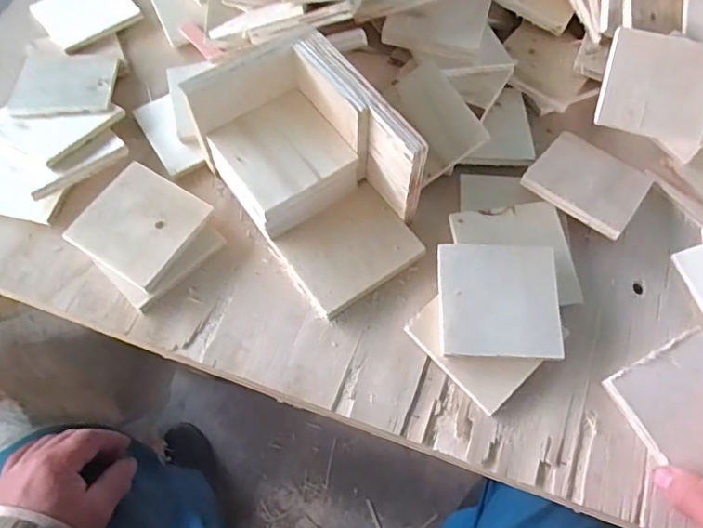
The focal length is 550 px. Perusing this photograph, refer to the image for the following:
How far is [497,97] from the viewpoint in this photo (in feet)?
1.79

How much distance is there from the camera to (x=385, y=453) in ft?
3.32

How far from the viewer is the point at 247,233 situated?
0.50 metres

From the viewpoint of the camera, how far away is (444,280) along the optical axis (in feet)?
1.47

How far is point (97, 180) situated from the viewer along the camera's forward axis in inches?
20.36

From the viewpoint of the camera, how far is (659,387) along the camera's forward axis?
41.1cm

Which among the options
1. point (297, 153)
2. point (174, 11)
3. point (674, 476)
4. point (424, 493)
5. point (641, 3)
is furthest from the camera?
point (424, 493)

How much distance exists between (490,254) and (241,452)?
747 mm

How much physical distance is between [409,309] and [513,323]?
0.276 ft

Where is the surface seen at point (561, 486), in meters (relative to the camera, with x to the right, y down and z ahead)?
(0.152, 0.161, 0.398)

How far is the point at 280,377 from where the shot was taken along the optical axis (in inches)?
17.21

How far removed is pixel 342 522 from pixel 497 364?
66.6 cm

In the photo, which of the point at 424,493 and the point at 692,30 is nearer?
the point at 692,30

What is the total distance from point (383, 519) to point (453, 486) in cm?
13.7

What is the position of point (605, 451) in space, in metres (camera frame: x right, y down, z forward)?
(0.188, 0.139, 0.407)

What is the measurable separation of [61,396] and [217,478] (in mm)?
447

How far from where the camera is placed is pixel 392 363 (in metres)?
0.44

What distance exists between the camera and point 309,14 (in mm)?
478

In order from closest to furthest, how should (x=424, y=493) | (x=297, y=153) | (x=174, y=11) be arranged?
(x=297, y=153) → (x=174, y=11) → (x=424, y=493)

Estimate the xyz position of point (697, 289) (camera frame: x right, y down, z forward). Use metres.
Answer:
(0.291, 0.021, 0.461)

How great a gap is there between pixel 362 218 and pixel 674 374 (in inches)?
10.90
